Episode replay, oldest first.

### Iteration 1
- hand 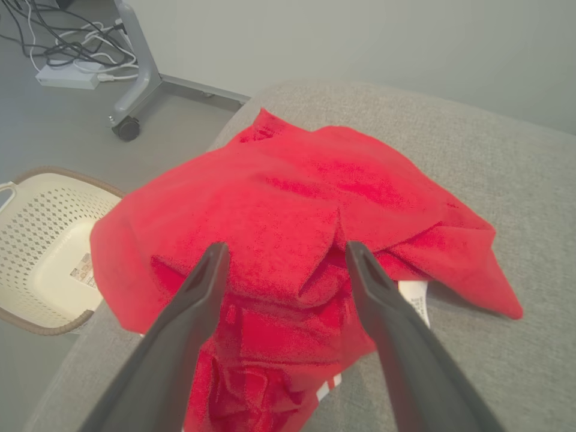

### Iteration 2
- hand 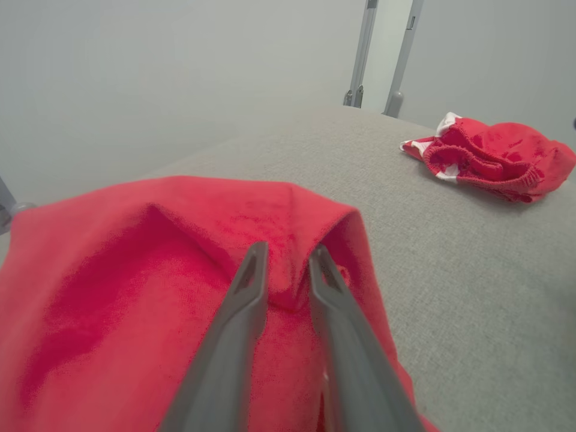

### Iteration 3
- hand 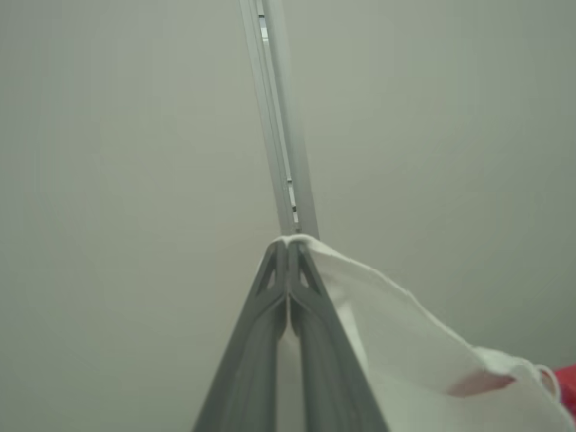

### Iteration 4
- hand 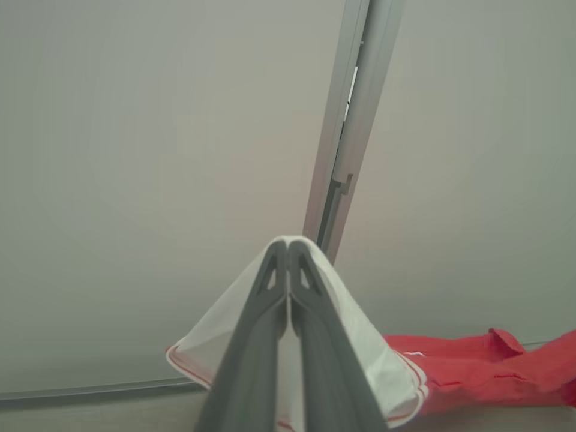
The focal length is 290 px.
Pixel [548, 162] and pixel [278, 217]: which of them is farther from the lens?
Pixel [548, 162]

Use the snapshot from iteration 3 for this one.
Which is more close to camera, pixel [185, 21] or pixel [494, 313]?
Pixel [185, 21]

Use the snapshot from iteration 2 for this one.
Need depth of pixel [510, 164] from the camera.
280 mm

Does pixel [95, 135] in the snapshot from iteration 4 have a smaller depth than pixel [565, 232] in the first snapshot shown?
No

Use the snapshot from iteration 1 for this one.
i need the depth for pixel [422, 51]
497 mm

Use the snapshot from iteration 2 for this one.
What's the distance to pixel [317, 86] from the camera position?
891 mm

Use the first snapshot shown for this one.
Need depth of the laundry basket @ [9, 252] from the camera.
513 mm

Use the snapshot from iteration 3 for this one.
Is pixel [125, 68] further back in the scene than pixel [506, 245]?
No

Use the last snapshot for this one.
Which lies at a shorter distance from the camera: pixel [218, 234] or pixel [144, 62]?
Pixel [144, 62]

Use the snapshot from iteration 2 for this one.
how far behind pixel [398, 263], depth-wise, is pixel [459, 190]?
99 mm

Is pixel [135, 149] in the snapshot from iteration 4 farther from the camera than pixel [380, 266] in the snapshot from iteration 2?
Yes

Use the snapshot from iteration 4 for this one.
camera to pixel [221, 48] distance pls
292 mm

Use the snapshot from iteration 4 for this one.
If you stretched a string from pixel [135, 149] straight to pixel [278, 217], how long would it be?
190 mm

